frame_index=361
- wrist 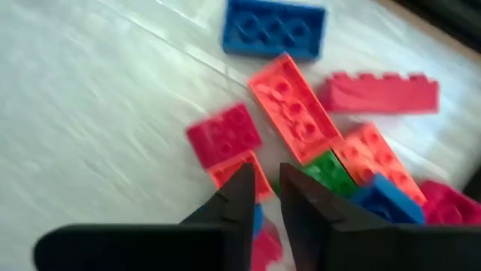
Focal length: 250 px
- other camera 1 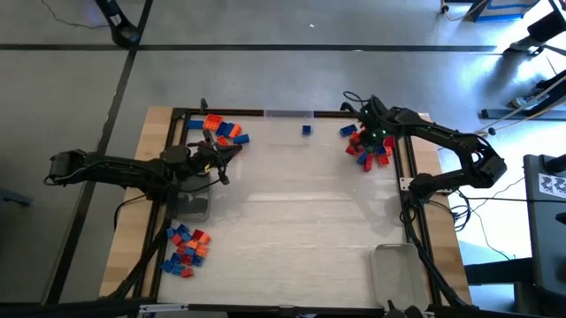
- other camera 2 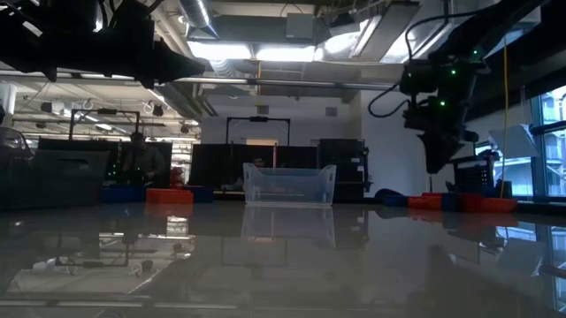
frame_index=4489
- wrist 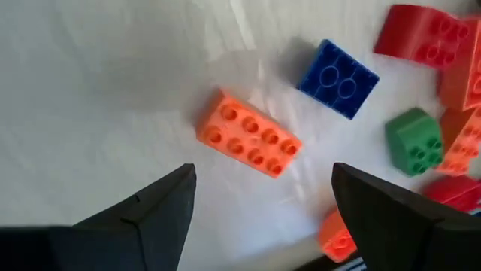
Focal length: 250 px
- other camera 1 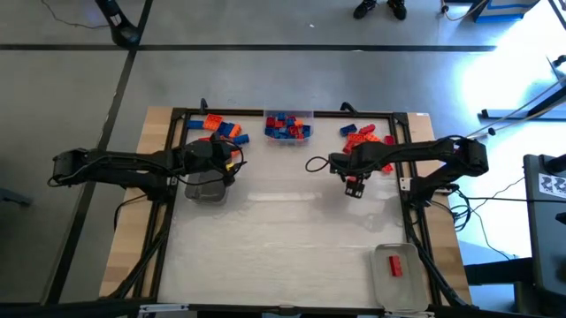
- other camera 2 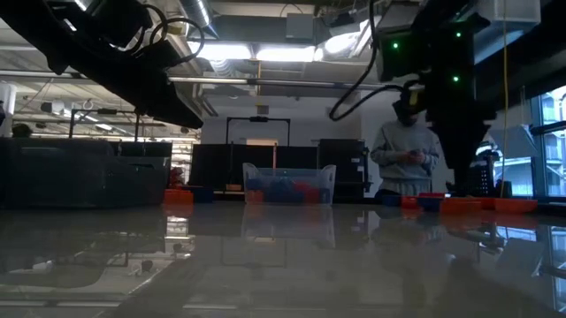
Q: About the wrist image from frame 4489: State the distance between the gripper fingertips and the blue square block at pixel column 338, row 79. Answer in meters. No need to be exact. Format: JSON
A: {"answer_m": 0.08}
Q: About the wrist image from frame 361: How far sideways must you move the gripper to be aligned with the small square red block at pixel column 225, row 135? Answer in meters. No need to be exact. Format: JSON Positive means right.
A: {"right_m": -0.02}
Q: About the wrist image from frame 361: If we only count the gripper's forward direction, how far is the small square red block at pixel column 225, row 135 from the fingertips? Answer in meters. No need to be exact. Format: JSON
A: {"answer_m": 0.05}
